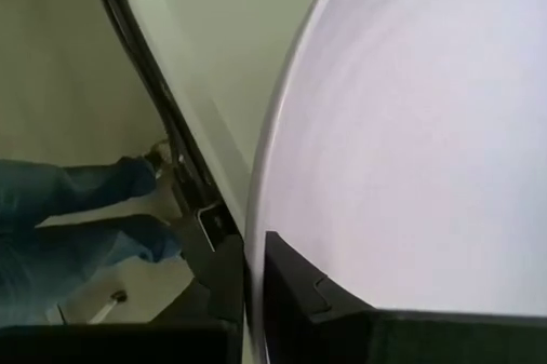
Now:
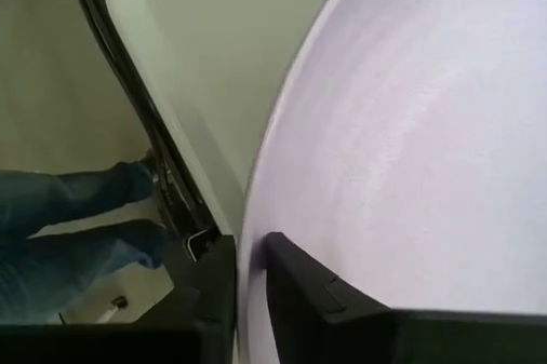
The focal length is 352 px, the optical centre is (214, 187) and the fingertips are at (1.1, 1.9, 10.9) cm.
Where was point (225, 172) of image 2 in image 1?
[235, 155]
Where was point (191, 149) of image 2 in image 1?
[204, 133]
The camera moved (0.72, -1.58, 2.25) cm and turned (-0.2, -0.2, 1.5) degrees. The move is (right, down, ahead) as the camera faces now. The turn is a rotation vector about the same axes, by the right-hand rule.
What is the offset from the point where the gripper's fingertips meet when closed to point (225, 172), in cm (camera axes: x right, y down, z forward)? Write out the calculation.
Match in image 1: (235, 155)
Lens distortion: small
Without the rotation = (235, 155) rotated by (0.2, 0.2, -1.5) degrees = (235, 153)
Parallax in y = 153 - 172 = -19 px
Pixels from centre = 153 - 187 = -34 px
Depth = (focal length * move down - pixels from centre * move ahead) / parallax = (352 * (-1.58) - (-34) * 2.25) / (-19) = (-556.16 - (-76.5)) / (-19) = -479.66 / (-19) = 25.2 cm
Right of the camera = (x - centre x) * depth / focal length = (225 - 214) * 25.2 / 352 = 0.8 cm
Down from the camera = (y - centre y) * depth / focal length = (172 - 187) * 25.2 / 352 = -1.1 cm
From the fingertips = (right, down, depth) - fingertips = (0.8, -1.1, 25.2) - (1.1, 1.9, 10.9) = (-0.3, -3.0, 14.3) cm
Between the fingers? no
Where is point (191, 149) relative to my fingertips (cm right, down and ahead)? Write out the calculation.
Match in image 1: (204, 133)
Lens distortion: small
Without the rotation = (204, 133) rotated by (0.2, 0.2, -1.5) degrees = (204, 132)
Parallax in y = 132 - 149 = -17 px
Pixels from centre = 132 - 187 = -55 px
Depth = (focal length * move down - pixels from centre * move ahead) / parallax = (352 * (-1.58) - (-55) * 2.25) / (-17) = (-556.16 - (-123.75)) / (-17) = -432.41 / (-17) = 25.4 cm
Right of the camera = (x - centre x) * depth / focal length = (191 - 214) * 25.4 / 352 = -1.7 cm
Down from the camera = (y - centre y) * depth / focal length = (149 - 187) * 25.4 / 352 = -2.7 cm
From the fingertips = (right, down, depth) - fingertips = (-1.7, -2.7, 25.4) - (1.1, 1.9, 10.9) = (-2.8, -4.6, 14.5) cm
Between the fingers? no
